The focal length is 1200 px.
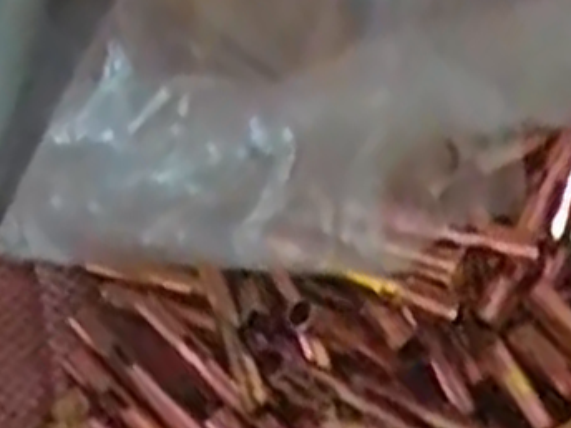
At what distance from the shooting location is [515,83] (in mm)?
297

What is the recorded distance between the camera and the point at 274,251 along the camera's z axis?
0.936ft

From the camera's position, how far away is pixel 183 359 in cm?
28.9

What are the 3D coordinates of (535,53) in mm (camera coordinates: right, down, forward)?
(63, -40, 304)

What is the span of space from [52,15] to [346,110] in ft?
0.293

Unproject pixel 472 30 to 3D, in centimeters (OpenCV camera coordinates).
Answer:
(4.7, -4.6, 30.7)

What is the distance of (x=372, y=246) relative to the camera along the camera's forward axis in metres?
0.282

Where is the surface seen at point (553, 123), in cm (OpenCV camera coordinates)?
(6.6, -2.2, 29.9)

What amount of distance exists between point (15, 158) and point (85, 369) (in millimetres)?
56

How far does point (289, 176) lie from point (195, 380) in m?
0.054

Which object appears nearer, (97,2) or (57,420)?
(57,420)

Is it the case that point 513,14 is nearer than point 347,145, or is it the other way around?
point 347,145

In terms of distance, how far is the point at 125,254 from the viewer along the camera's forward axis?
294 millimetres

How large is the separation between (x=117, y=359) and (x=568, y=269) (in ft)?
0.371

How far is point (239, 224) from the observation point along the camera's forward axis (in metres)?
0.286

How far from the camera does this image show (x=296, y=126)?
0.905 feet

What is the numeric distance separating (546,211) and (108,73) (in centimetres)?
12.7

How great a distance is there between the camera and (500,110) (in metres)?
0.294

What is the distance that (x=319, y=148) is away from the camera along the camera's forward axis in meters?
0.278

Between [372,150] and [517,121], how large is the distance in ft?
0.130
